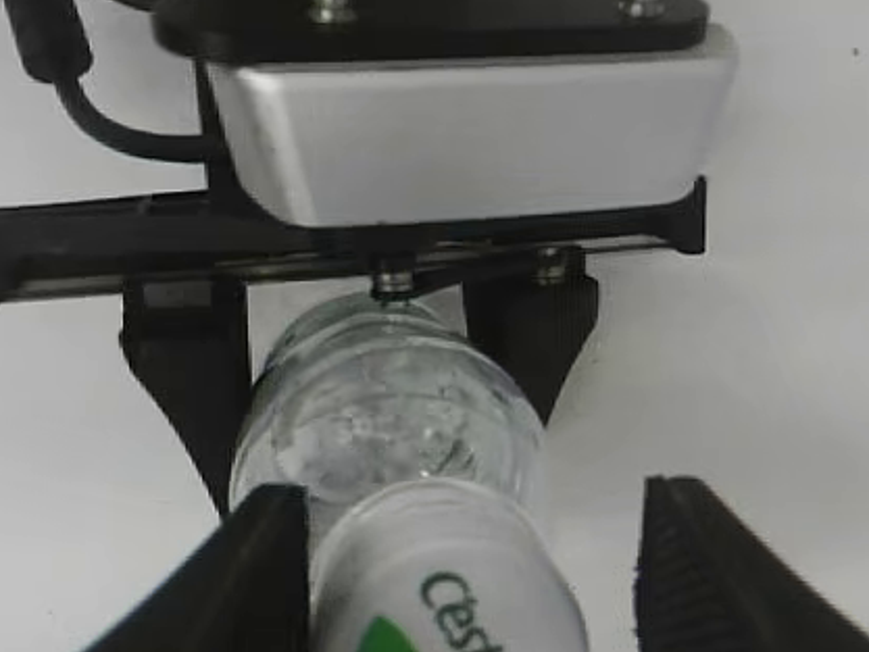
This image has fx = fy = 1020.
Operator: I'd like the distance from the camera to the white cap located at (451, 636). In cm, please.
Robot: 11
